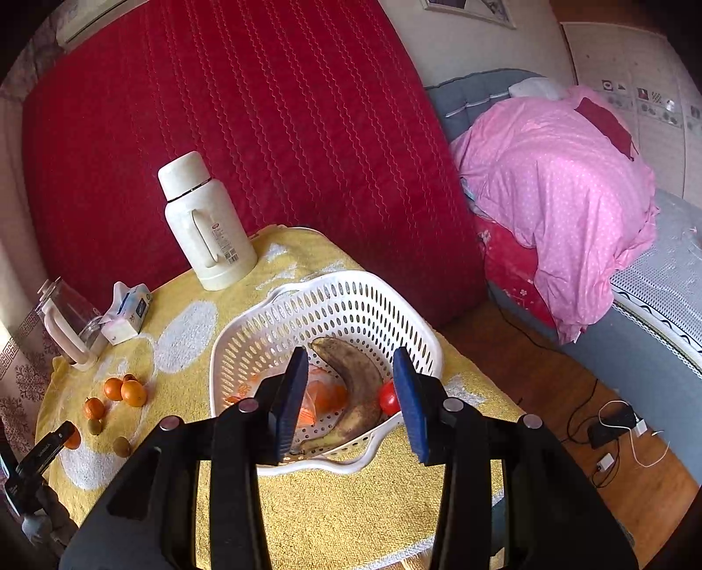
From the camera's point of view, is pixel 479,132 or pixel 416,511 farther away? Pixel 479,132.
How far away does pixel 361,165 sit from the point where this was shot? Approximately 875 mm.
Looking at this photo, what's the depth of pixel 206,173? Approximately 387 mm.
